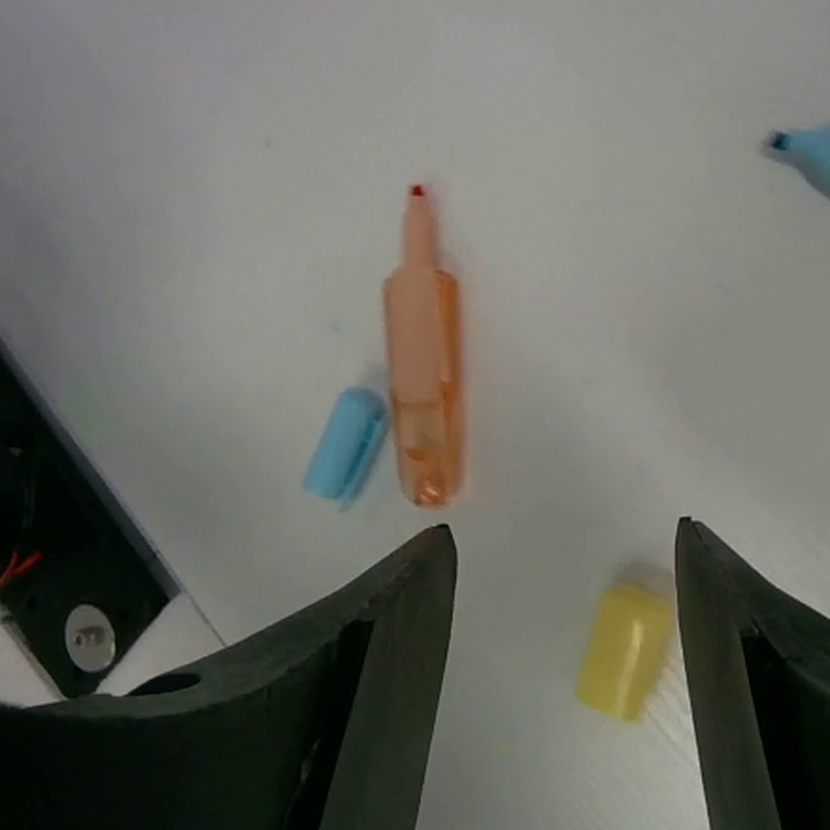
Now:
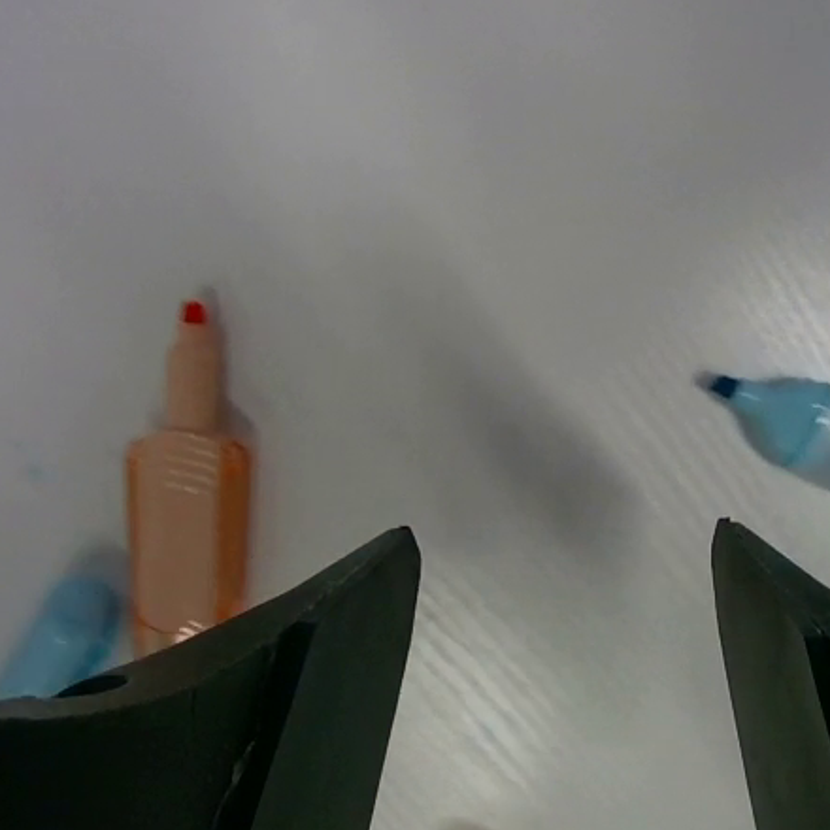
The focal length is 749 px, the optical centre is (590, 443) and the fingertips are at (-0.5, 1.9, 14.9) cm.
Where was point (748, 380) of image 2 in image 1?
[803, 131]
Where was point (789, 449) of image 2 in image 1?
out of view
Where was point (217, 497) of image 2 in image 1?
[435, 303]
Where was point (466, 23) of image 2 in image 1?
out of view
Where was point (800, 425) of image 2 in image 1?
out of view
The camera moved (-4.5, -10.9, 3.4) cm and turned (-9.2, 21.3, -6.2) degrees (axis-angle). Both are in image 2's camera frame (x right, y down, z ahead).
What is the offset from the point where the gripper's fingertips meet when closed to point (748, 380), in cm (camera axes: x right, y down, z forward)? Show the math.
Match in image 1: (803, 131)
Lens distortion: small
Corrected for the turn = (803, 131) rotated by (9.2, -21.3, 6.2) degrees = (564, 7)
Parallax in y = 7 - 380 = -373 px
Pixels from centre = 7 - 443 = -436 px
Depth = (focal length * move down - pixels from centre * move ahead) / parallax = (749 * (-10.9) - (-436) * 3.4) / (-373) = (-8164.1 - (-1482.4)) / (-373) = -6681.7 / (-373) = 17.9 cm
Right of the camera = (x - centre x) * depth / focal length = (748 - 590) * 17.9 / 749 = 3.8 cm
Down from the camera = (y - centre y) * depth / focal length = (380 - 443) * 17.9 / 749 = -1.5 cm
Offset = (right, down, depth) - fingertips = (3.8, -1.5, 17.9) - (-0.5, 1.9, 14.9) = (4.3, -3.4, 3.0) cm
Between the fingers? no
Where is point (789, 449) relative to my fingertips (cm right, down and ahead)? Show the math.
Match in image 1: out of view, so can't triangulate
Depth ≈ 17.6 cm
Right of the camera = (x - centre x) * depth / focal length = (789 - 590) * 17.6 / 749 = 4.7 cm
Down from the camera = (y - centre y) * depth / focal length = (449 - 443) * 17.6 / 749 = 0.1 cm
Offset = (right, down, depth) - fingertips = (4.7, 0.1, 17.6) - (-0.5, 1.9, 14.9) = (5.2, -1.8, 2.7) cm
Between the fingers? no
